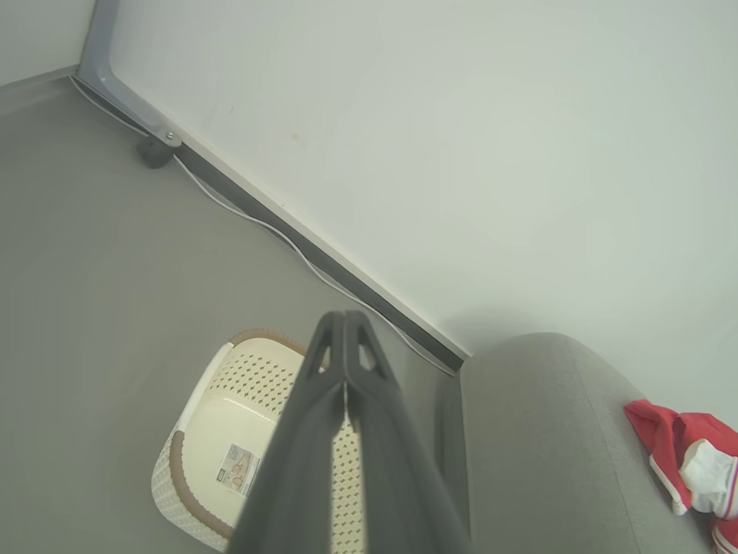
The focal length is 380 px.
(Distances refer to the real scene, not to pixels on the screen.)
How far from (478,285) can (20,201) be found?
832mm

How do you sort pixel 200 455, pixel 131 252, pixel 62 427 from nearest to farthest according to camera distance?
1. pixel 62 427
2. pixel 200 455
3. pixel 131 252

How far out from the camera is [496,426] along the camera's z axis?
2.143ft

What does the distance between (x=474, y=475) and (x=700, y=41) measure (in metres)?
0.724

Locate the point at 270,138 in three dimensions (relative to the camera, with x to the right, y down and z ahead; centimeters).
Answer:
(-18.9, -26.6, 70.9)

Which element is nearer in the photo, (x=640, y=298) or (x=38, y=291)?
(x=38, y=291)

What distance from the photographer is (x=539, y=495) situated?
531 millimetres

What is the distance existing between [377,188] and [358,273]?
21.6 centimetres

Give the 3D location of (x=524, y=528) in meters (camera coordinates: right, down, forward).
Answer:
(0.211, 0.340, 0.516)

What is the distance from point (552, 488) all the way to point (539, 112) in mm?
561

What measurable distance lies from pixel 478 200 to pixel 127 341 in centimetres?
62.6

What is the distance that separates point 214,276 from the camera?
0.648m

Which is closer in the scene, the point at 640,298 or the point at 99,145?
the point at 99,145

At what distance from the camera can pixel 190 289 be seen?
602 mm

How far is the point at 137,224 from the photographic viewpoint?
23.67 inches

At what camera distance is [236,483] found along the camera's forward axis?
48.3 cm

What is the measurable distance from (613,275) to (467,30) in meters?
0.549

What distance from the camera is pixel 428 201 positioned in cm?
73.9

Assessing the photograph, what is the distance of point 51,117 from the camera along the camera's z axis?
594 mm

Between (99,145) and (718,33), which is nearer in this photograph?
(718,33)

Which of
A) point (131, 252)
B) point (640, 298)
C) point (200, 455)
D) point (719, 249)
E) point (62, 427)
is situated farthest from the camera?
point (640, 298)

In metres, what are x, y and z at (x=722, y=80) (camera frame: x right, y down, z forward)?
(0.511, -0.284, 0.528)

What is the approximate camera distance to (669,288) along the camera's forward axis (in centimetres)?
76.6
